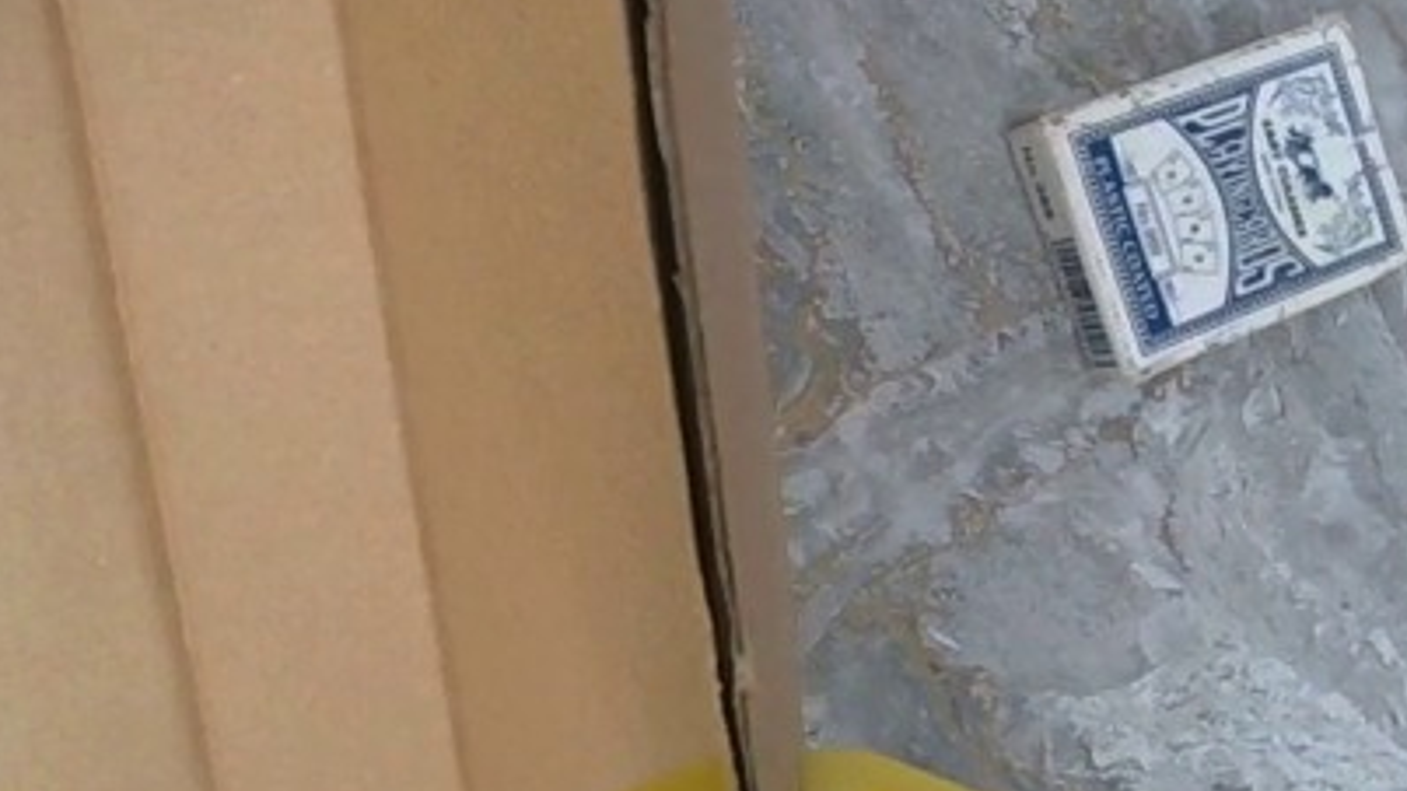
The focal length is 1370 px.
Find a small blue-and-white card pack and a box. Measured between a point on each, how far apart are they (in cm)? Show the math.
Small blue-and-white card pack: pixel (1216, 201), depth ~ 32.7 cm
Box: pixel (211, 425), depth ~ 25.3 cm
Offset in the image plane ~ 21.6 cm
Depth offset = 32.7 - 25.3 = 7.4 cm
Straight-line distance = sqrt(offset in the image plane**2 + depth offset**2) = sqrt(21.6**2 + 7.4**2) = 22.8 cm
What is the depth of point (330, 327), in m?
0.25
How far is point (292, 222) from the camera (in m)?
0.25
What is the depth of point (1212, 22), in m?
0.35
